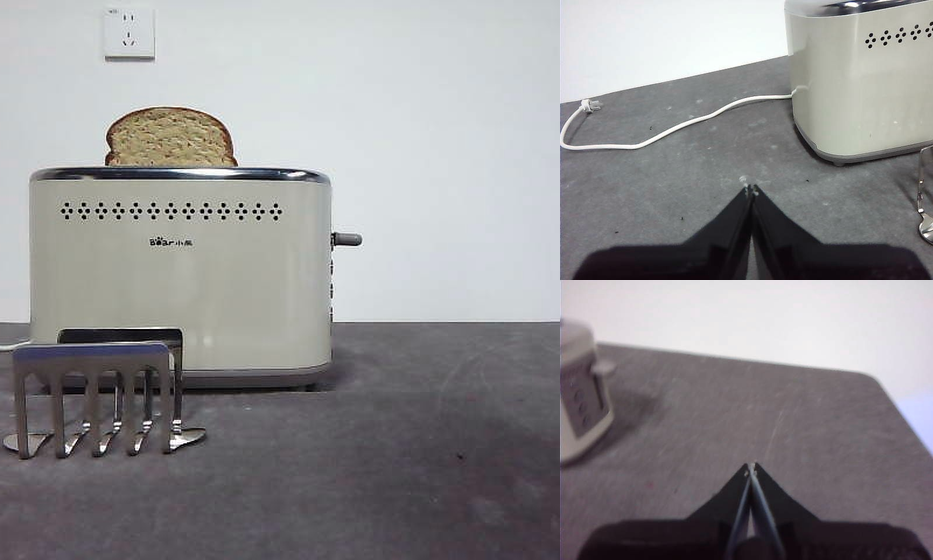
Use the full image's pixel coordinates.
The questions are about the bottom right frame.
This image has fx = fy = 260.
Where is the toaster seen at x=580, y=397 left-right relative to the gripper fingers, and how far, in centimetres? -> Best guess: 23.1 centimetres to the left.
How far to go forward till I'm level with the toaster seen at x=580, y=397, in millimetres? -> 241 millimetres forward.
